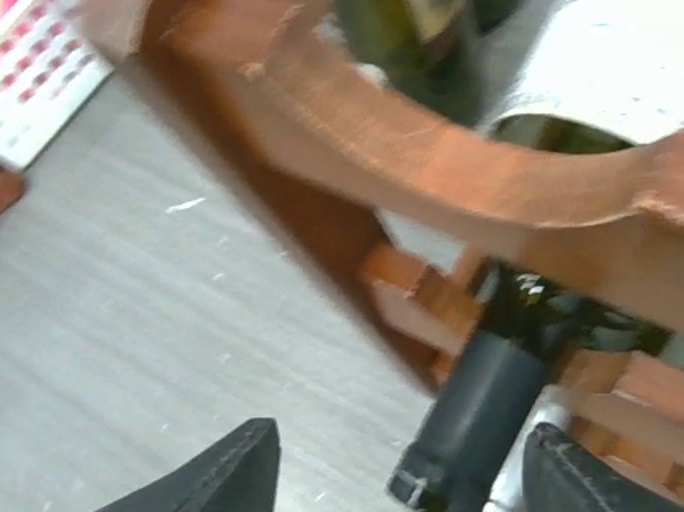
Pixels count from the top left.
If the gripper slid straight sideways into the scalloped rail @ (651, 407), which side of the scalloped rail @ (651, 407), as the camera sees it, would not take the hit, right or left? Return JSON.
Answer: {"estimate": "right"}
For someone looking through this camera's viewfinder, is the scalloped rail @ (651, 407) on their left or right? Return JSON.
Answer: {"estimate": "right"}
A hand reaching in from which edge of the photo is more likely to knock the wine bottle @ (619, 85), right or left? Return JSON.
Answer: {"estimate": "right"}
